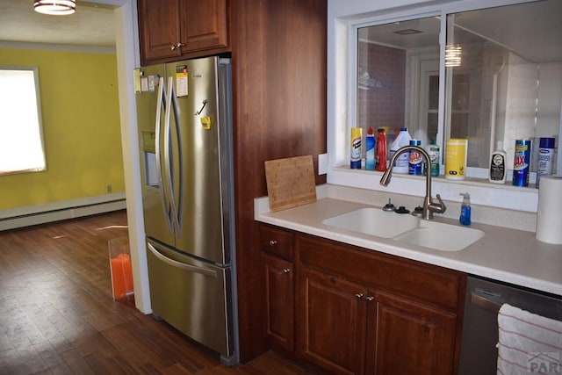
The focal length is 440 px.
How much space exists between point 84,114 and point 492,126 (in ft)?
17.3

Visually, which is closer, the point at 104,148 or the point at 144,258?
the point at 144,258

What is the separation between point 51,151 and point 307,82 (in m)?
4.48

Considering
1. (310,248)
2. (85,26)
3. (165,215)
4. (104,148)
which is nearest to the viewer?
(310,248)

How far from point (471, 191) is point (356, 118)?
0.94 meters

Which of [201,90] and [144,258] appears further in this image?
[144,258]

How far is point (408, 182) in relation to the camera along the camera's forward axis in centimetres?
248

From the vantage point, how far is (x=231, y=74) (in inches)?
89.4

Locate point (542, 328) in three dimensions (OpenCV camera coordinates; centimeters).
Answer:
(84, 45, 143)

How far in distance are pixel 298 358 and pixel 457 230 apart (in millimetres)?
1088

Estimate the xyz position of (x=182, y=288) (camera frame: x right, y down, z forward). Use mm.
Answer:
(-600, 613, 2697)

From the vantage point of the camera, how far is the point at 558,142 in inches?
80.5

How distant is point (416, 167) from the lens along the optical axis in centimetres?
248

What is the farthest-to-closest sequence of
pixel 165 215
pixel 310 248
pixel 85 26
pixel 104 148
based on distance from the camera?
pixel 104 148, pixel 85 26, pixel 165 215, pixel 310 248

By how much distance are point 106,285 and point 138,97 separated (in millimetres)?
1765

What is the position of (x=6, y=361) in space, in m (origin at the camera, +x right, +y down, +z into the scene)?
(-1.63, 1.03, 2.63)

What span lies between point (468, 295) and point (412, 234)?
61 cm

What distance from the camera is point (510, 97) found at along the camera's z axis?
91.1 inches

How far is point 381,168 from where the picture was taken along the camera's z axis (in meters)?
2.66

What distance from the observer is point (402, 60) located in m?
3.08

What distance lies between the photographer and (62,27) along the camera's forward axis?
15.0 ft

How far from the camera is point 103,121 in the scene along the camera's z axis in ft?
20.3
